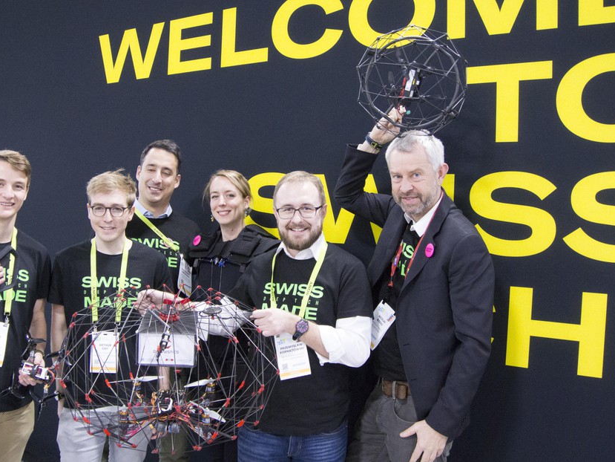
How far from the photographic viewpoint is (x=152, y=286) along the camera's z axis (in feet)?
7.46

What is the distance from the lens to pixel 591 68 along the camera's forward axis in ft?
7.33

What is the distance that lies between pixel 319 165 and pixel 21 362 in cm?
167

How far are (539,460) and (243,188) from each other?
1762mm

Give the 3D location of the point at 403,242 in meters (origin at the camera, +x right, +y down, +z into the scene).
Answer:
(0.38, 0.05, 2.12)

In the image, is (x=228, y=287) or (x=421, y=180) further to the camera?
(x=228, y=287)

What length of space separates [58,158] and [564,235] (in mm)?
3308

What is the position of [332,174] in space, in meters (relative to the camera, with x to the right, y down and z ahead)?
(0.13, -0.29, 2.73)

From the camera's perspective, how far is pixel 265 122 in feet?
9.68

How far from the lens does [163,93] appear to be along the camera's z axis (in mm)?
3300

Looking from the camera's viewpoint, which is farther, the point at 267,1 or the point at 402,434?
the point at 267,1

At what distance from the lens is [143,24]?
11.1ft

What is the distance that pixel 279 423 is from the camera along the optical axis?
1956mm

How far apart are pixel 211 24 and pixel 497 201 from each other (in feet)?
6.38

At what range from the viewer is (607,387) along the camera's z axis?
2.18 m

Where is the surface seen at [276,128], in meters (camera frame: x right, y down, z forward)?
(-0.17, -0.57, 2.91)

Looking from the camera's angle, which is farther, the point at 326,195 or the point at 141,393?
the point at 326,195

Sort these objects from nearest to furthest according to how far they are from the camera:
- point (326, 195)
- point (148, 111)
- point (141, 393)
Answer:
point (141, 393) → point (326, 195) → point (148, 111)

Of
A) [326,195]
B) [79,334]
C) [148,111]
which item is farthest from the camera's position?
[148,111]

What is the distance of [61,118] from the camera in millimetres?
3752

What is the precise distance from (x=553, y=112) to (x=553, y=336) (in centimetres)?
95

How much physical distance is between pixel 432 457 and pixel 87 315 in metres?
1.39

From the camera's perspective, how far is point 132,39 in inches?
135
